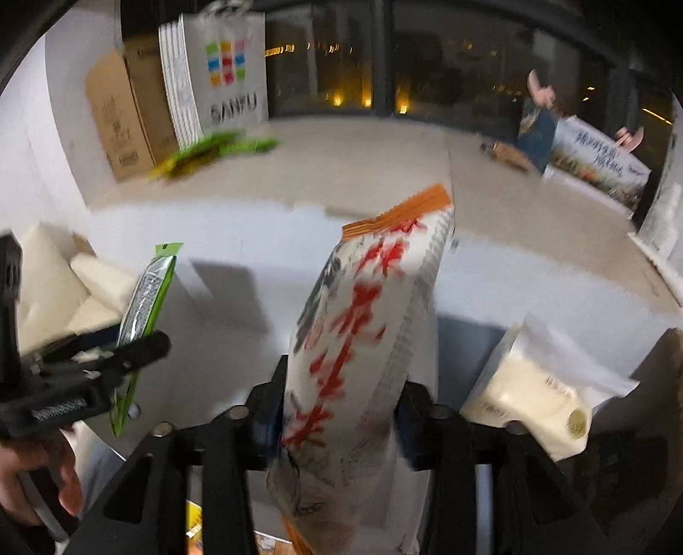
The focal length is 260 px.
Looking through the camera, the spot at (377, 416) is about 8.2 cm away.
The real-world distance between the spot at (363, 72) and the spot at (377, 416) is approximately 81.3 cm.
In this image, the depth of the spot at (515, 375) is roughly 18.7 cm.
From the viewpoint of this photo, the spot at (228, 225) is 34.2 cm away.
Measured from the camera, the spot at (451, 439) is 6.3 cm away.
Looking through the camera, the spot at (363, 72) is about 53.9 cm away.
